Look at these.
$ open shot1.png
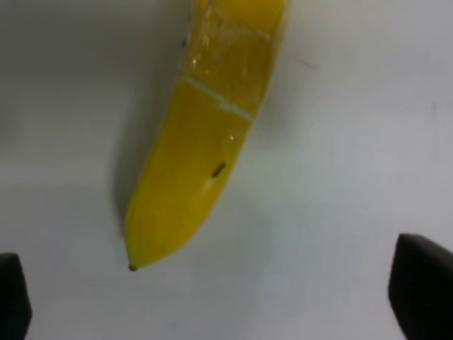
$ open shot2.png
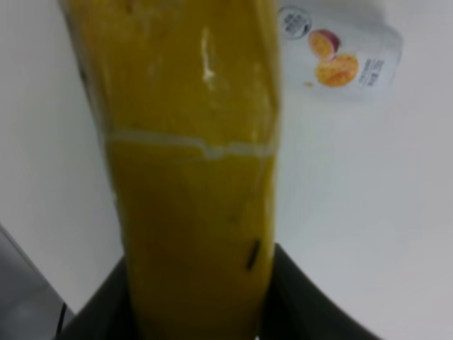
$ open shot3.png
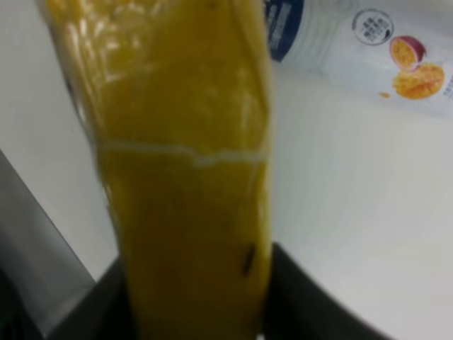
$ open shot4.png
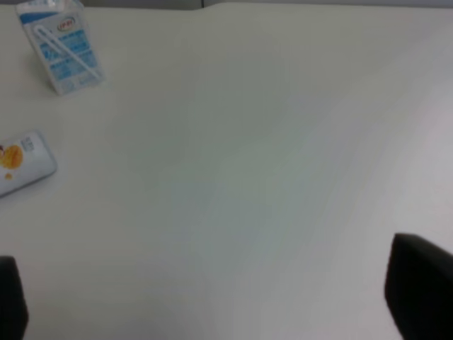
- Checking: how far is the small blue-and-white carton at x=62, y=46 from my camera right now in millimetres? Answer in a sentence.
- The camera sees the small blue-and-white carton at x=62, y=46 at a depth of 472 mm.
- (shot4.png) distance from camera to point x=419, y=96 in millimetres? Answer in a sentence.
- Seen from the camera, point x=419, y=96 lies at a depth of 507 mm.
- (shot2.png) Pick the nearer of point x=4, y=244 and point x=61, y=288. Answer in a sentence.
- Between point x=4, y=244 and point x=61, y=288, the one that comes first in depth is point x=61, y=288.
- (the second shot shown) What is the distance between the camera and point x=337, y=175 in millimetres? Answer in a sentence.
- The range from the camera to point x=337, y=175 is 307 mm.
